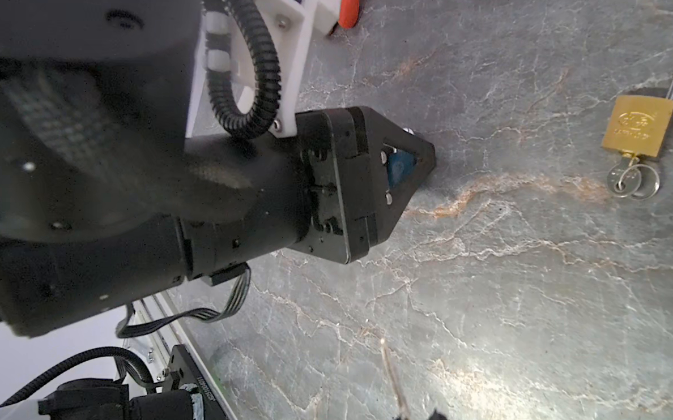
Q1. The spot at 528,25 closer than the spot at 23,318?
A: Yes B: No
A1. B

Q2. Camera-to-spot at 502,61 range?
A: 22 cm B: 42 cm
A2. A

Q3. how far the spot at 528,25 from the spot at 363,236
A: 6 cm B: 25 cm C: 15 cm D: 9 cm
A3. C

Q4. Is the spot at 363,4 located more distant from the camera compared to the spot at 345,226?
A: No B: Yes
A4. B

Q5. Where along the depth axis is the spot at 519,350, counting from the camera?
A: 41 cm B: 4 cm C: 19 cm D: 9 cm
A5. C

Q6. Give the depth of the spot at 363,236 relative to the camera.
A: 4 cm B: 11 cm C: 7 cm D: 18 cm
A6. D

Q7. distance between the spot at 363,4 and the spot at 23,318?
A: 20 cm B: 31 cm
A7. B

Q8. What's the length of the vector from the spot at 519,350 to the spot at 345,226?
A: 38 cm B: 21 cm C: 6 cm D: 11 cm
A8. D

